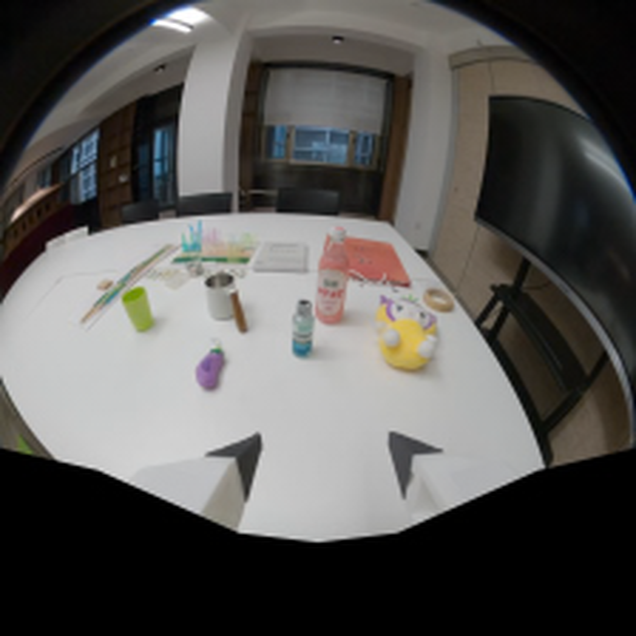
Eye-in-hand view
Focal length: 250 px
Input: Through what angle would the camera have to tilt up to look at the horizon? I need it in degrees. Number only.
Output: 37
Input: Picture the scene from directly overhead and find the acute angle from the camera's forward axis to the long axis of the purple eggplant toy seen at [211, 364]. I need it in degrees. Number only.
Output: 4
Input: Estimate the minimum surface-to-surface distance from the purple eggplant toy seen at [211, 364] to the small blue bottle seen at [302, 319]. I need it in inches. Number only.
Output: 5.3
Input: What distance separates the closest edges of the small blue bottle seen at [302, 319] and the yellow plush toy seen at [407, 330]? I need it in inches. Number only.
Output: 4.8
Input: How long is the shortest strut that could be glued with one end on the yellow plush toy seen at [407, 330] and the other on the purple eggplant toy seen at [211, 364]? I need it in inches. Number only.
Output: 11.6
